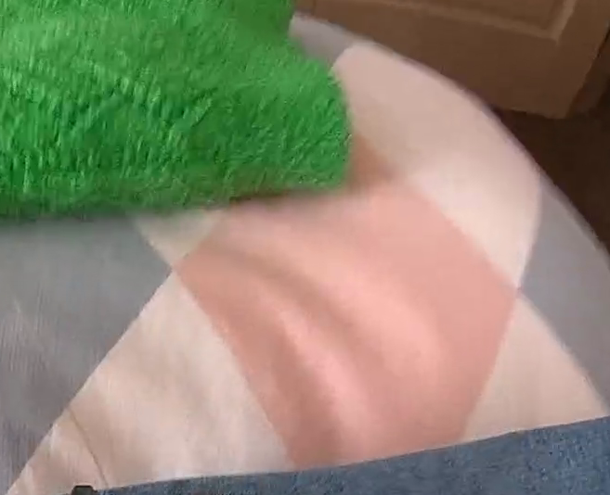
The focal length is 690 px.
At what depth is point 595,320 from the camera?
28.8 cm

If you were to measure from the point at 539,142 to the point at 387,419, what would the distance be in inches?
53.86

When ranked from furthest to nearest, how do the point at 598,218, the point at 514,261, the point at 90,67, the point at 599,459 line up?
the point at 598,218, the point at 514,261, the point at 90,67, the point at 599,459

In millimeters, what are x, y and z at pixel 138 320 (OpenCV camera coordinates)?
(-58, 25, 236)

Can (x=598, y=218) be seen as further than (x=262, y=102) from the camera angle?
Yes

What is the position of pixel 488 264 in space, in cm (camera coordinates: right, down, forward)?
(7.9, 0.6, 28.9)

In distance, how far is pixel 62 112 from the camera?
232 millimetres

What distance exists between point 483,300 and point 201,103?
13.5 cm

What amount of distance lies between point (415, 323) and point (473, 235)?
0.194 feet

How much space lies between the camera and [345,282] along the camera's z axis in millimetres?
271

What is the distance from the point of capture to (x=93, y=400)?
0.21 m

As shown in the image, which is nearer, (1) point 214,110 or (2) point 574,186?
(1) point 214,110

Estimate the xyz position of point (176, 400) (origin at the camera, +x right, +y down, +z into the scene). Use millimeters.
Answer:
(-42, 50, 220)

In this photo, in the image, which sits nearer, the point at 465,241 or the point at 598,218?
the point at 465,241

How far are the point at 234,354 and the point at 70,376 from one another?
58 millimetres

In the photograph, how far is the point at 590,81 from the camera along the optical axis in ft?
4.93

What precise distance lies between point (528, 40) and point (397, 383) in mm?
1292

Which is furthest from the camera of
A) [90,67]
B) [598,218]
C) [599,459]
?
[598,218]

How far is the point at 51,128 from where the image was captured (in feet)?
0.75

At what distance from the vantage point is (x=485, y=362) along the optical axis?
0.26m

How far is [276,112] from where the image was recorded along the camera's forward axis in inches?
10.49

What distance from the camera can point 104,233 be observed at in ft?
0.85

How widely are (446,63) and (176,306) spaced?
123.6cm
